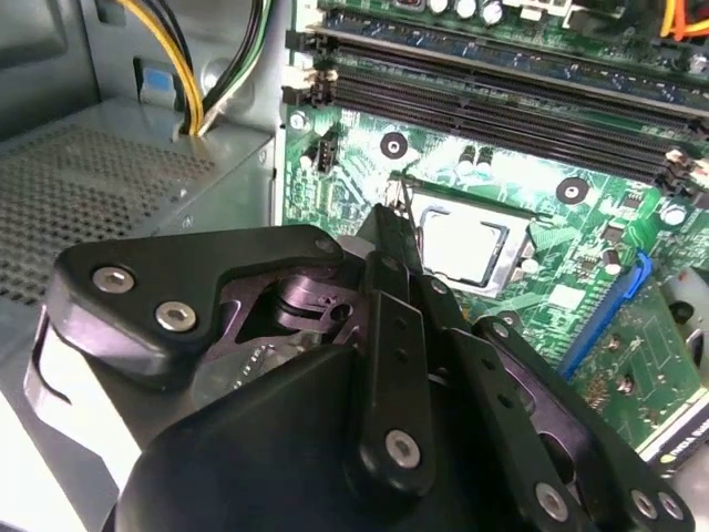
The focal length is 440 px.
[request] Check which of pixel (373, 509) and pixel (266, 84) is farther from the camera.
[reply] pixel (266, 84)
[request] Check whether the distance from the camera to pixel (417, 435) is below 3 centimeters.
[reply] No
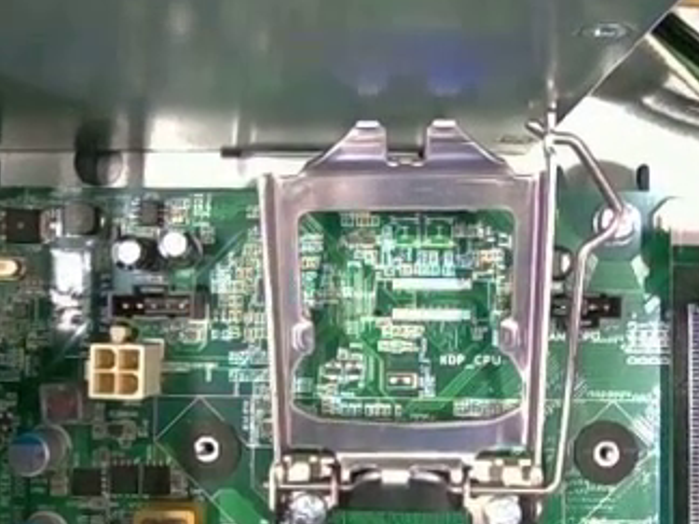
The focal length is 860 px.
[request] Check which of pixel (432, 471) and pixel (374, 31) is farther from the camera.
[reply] pixel (432, 471)
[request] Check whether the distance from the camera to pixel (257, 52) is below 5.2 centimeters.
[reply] No
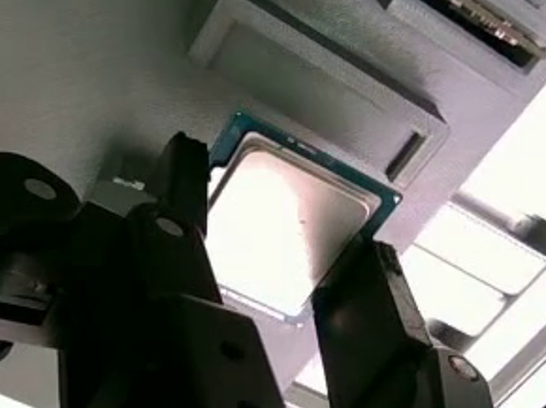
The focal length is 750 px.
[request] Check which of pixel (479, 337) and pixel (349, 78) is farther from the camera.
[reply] pixel (479, 337)
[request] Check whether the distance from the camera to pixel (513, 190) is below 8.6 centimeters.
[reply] No
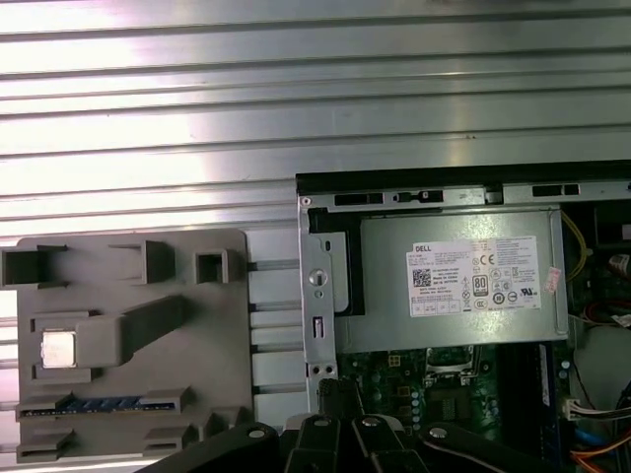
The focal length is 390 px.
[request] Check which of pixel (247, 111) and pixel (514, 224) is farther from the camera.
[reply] pixel (247, 111)
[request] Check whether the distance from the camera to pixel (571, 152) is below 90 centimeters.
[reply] Yes
